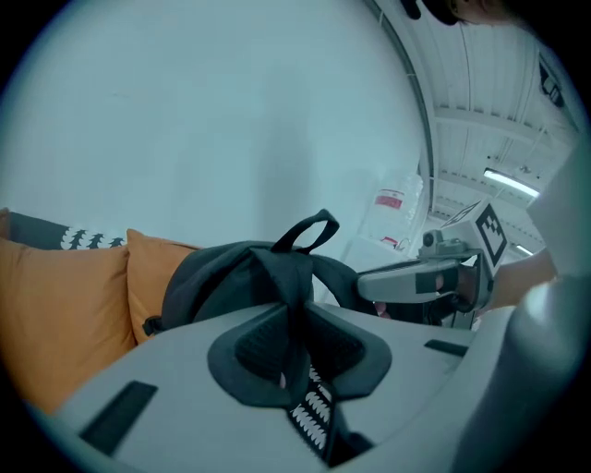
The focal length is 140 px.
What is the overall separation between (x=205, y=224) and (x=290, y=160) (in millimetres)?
377

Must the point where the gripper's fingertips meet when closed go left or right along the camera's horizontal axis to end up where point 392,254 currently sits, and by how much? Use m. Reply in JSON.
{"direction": "right", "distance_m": 0.547}

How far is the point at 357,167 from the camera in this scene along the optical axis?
745 millimetres

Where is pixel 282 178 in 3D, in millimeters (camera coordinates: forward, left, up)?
(506, 49, 208)

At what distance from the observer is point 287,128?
17.38 inches

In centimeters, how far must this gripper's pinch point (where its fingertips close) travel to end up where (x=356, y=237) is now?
89.1

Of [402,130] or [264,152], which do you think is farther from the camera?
[402,130]

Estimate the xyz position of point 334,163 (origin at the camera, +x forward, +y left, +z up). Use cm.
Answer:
(62.8, -19.4, 34.7)

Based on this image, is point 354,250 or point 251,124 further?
point 354,250

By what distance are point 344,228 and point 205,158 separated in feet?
2.646

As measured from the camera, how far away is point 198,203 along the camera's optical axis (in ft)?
1.207

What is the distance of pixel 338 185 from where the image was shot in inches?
27.36

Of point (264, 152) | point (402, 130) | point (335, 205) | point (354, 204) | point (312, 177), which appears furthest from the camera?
point (402, 130)

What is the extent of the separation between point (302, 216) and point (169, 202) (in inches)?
19.57

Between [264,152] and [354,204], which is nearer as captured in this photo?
[264,152]

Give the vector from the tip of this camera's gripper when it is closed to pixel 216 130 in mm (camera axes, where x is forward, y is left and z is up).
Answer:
(212, 237, 355)

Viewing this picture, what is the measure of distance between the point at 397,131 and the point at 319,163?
1077 mm

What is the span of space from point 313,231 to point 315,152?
0.364m

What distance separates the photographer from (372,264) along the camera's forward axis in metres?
0.793

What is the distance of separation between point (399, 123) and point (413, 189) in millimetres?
807

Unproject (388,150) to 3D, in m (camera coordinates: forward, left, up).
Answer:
(0.904, -0.749, 0.674)

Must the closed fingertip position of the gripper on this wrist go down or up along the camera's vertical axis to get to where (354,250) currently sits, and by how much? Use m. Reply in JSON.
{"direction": "down", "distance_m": 0.062}

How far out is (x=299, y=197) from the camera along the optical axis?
0.581 meters

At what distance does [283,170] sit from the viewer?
19.58 inches

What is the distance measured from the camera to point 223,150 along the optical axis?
358mm

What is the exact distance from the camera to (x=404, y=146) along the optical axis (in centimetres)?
108.3

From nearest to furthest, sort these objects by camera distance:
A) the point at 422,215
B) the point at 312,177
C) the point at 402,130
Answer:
the point at 312,177
the point at 402,130
the point at 422,215
